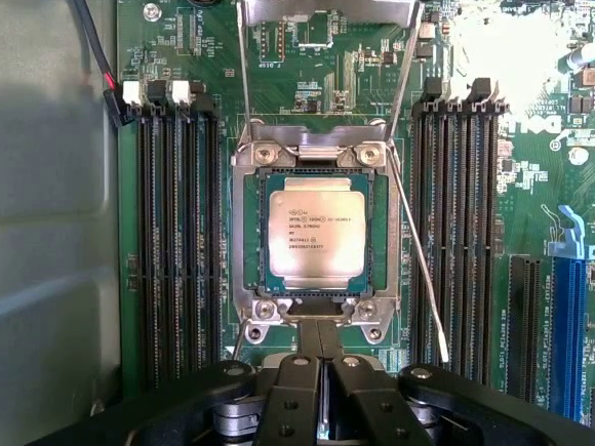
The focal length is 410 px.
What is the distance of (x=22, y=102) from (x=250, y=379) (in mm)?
107

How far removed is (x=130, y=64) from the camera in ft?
0.597

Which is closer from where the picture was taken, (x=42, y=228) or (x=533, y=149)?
(x=42, y=228)

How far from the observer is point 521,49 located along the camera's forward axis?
18.7cm

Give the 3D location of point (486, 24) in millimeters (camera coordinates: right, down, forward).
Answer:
(87, -91, 185)

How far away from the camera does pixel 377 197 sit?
0.607ft

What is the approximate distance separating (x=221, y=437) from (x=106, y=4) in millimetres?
182

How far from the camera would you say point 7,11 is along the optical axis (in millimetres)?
113

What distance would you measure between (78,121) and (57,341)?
3.32 inches

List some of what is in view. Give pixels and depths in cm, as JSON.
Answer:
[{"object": "cpu", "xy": [317, 236], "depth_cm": 18.0}, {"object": "socket", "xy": [250, 240], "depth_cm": 18.6}, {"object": "motherboard", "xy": [492, 63], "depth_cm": 18.7}]

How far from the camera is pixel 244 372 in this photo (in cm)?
10.4

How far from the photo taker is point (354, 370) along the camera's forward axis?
10.7 cm

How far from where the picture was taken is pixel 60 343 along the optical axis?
14.7cm

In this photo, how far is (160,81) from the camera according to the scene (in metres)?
0.165

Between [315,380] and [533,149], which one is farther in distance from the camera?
[533,149]

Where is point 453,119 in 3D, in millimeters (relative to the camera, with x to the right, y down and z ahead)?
(70, -47, 183)

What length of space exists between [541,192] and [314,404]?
0.527 ft
